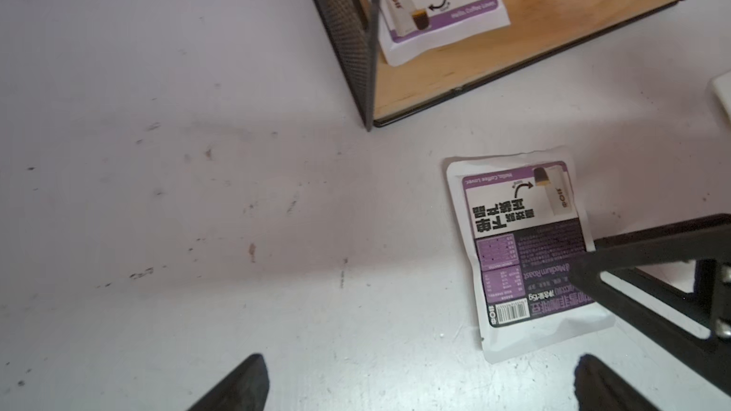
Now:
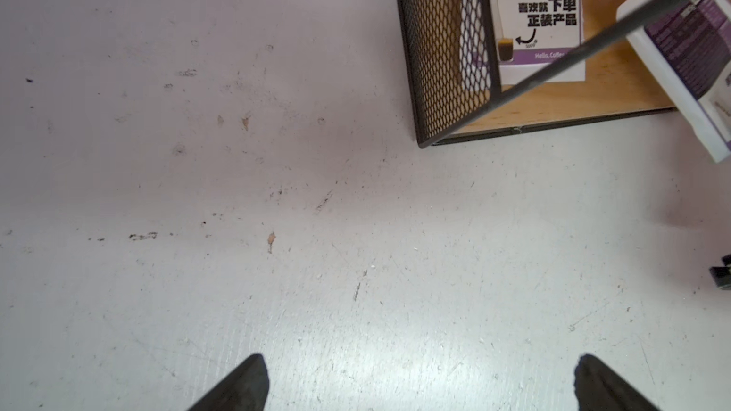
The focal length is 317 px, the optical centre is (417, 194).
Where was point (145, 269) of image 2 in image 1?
[148, 302]
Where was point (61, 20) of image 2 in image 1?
[47, 115]
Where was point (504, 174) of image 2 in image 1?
[460, 135]
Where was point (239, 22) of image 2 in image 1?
[187, 73]
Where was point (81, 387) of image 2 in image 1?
out of view
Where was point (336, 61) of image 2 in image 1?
[276, 80]
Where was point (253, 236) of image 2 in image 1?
[236, 250]
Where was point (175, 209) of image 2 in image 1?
[164, 244]
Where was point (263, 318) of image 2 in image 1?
[260, 323]
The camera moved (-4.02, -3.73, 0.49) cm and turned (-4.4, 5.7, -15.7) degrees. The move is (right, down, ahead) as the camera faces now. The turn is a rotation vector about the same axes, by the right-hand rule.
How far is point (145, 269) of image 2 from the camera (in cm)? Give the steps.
Match in image 1: (148, 302)
Lens distortion: small
Without the rotation = (148, 302) rotated by (4.4, -5.7, 15.7) degrees = (75, 198)
Parallax in y = 198 - 269 = -71 px
Pixels from centre = 198 - 194 = 4 px
Depth = (focal length * move down - pixels from centre * move ahead) / parallax = (317 * (-3.73) - 4 * 0.49) / (-71) = (-1182.41 - 1.96) / (-71) = -1184.37 / (-71) = 16.7 cm
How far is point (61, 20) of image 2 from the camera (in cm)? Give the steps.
Match in image 1: (47, 115)
Lens distortion: small, but non-square pixels can throw off triangulation
Estimated depth ≈ 15.2 cm
